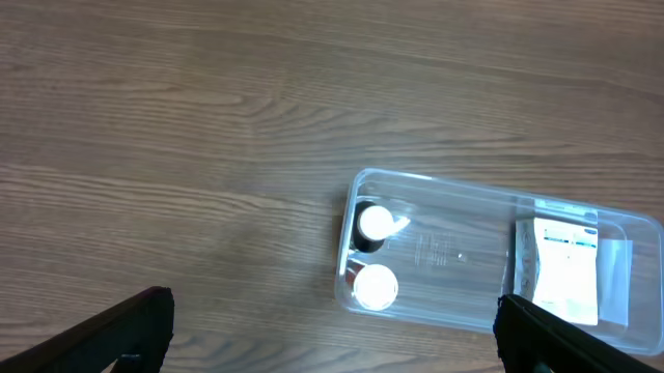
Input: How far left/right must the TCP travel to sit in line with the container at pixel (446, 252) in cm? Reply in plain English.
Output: 14 cm right, approximately.
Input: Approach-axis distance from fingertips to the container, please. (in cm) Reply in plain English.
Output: About 26 cm.
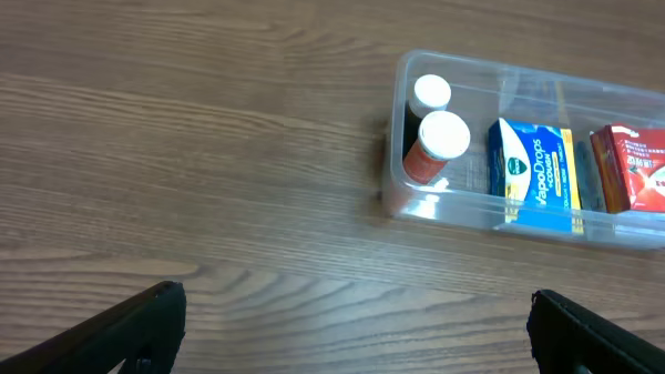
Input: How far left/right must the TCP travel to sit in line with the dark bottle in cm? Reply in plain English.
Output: 6 cm right, approximately.
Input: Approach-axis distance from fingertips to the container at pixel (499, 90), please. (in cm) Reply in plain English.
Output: About 27 cm.
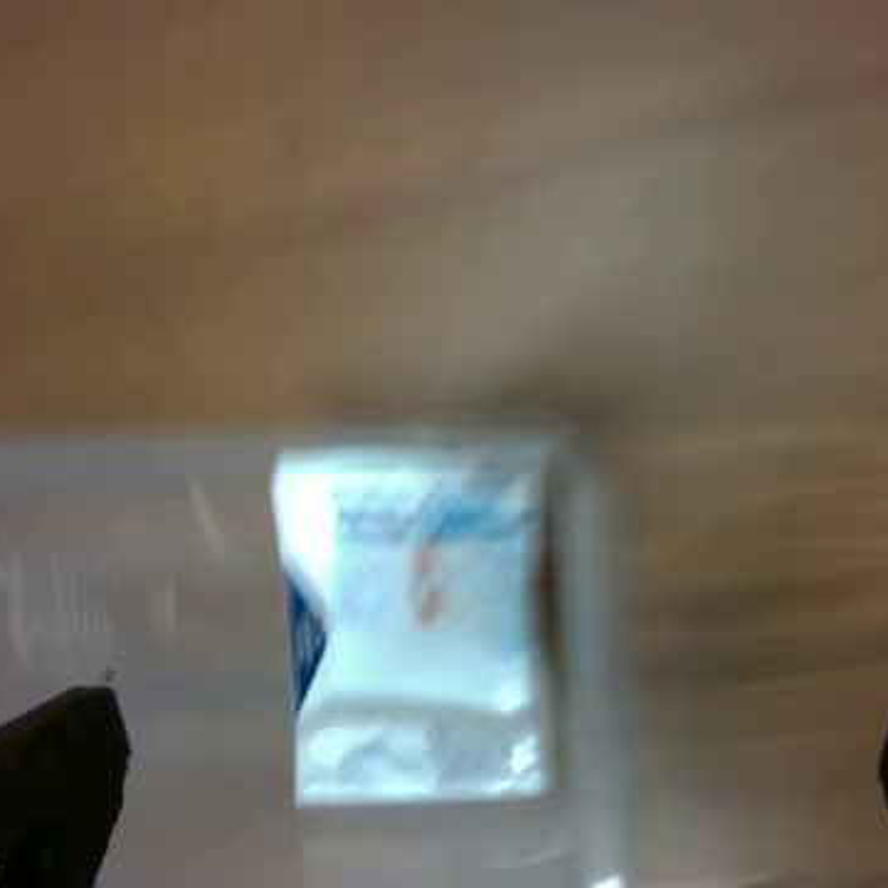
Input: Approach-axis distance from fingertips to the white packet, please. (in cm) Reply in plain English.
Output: About 12 cm.
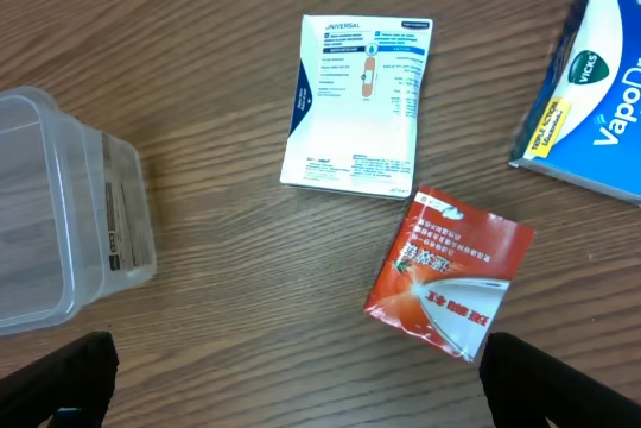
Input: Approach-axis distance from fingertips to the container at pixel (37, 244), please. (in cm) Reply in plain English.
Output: About 21 cm.
